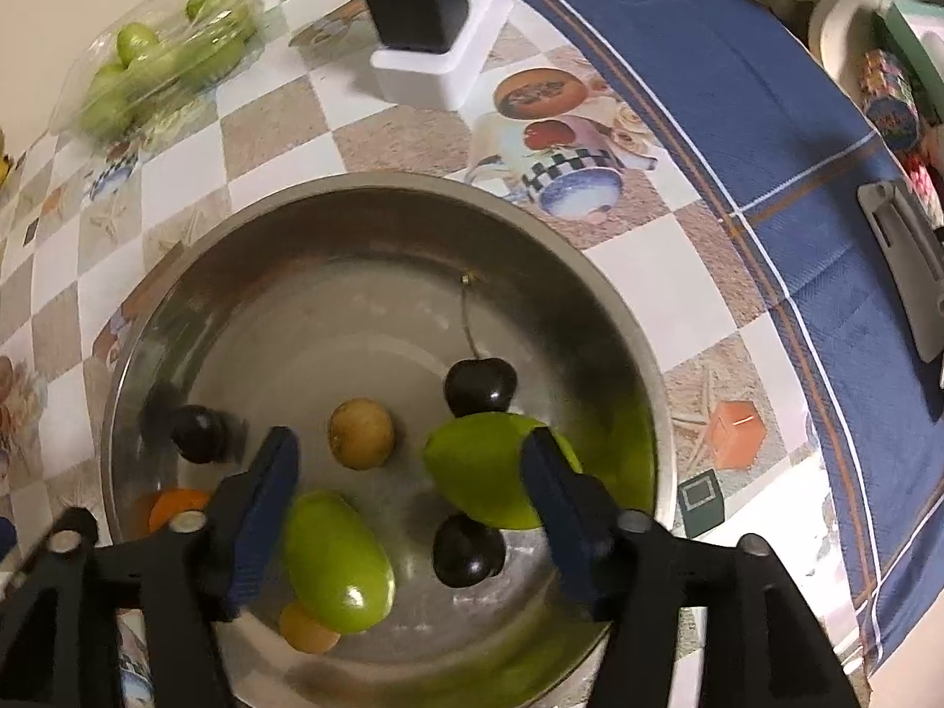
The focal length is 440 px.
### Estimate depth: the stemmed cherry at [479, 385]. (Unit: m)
0.154 meters

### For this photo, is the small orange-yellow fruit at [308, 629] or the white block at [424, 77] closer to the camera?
the small orange-yellow fruit

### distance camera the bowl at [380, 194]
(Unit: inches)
6.8 inches

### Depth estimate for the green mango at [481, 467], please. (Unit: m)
0.129 meters

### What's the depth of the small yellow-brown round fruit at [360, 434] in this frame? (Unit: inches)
6.1 inches

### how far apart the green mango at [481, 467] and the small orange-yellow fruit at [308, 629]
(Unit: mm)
97 millimeters

